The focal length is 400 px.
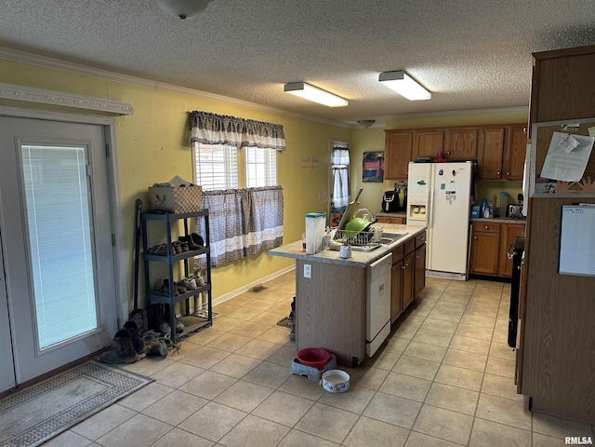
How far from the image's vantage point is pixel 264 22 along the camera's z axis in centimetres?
227

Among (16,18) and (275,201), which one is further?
(275,201)

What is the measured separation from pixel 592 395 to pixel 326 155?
5.13 m

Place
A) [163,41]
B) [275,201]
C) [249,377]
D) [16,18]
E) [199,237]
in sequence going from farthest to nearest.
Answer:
[275,201], [199,237], [249,377], [163,41], [16,18]

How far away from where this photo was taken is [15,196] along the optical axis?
9.16 feet

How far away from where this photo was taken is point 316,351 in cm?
319

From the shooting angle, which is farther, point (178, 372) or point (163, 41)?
point (178, 372)

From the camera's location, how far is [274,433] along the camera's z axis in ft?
7.82

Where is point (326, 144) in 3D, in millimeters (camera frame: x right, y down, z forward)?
(499, -1340, 6832)

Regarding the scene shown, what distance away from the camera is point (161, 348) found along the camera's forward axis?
336 cm

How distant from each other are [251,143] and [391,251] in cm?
226

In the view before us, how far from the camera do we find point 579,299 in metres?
2.37

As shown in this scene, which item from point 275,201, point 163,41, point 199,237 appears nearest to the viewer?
point 163,41

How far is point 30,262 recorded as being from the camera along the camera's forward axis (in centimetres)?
290

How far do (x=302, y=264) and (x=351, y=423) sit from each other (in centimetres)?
123

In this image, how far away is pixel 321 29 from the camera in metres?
2.39

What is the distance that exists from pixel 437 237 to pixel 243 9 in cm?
443

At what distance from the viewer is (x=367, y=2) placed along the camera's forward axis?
201cm

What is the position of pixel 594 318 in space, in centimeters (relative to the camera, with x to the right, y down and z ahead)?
(174, 56, 235)

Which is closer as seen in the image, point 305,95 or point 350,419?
point 350,419

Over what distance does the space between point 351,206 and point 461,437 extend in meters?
2.00

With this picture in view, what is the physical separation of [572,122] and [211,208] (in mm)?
3272

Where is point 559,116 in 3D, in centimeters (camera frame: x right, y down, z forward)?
(150, -61, 230)
